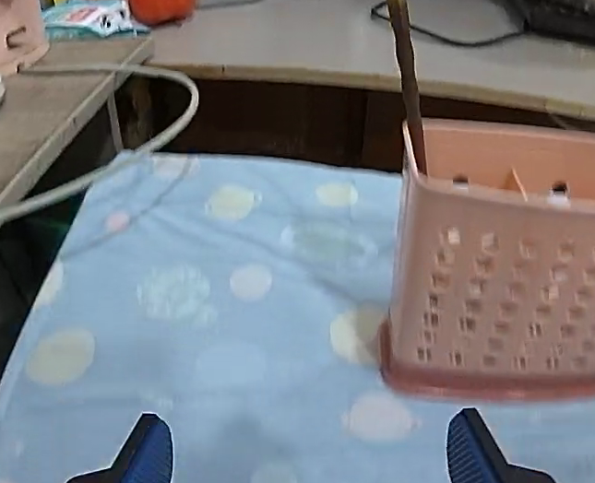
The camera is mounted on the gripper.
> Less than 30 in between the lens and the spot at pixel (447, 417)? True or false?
True
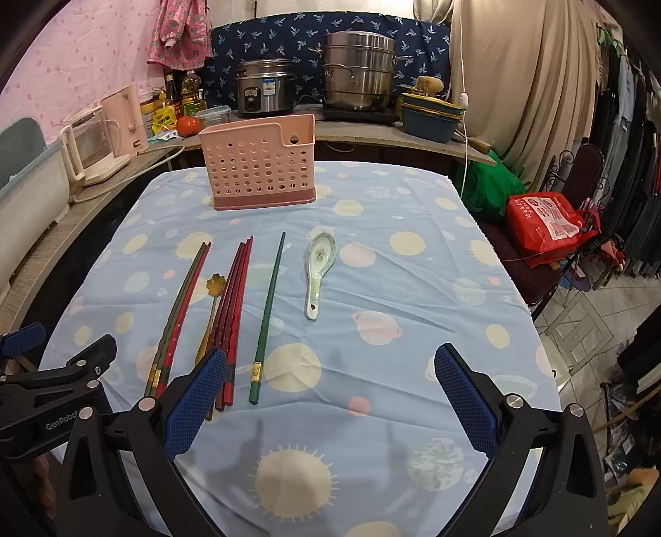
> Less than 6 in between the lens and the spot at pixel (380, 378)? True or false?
False
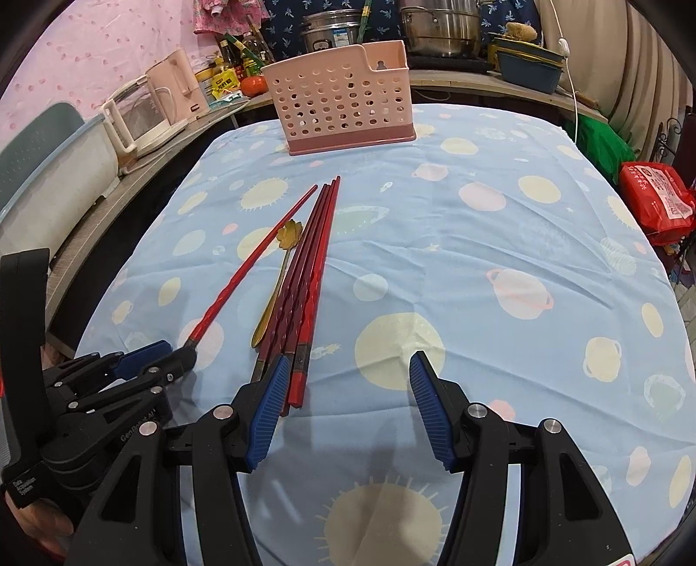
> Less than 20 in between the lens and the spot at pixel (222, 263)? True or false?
True
